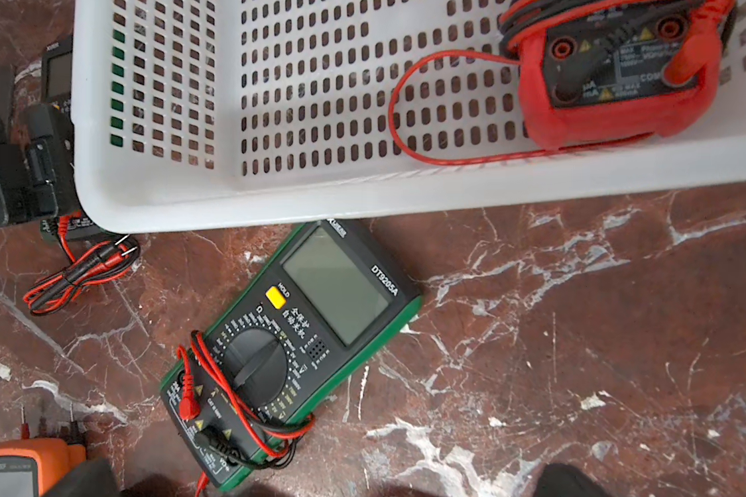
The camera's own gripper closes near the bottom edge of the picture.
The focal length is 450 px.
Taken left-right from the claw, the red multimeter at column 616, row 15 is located 129mm right.
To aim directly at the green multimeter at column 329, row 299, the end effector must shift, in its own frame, down.
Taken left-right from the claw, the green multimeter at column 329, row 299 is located 4mm right.
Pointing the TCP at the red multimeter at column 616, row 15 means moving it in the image up.
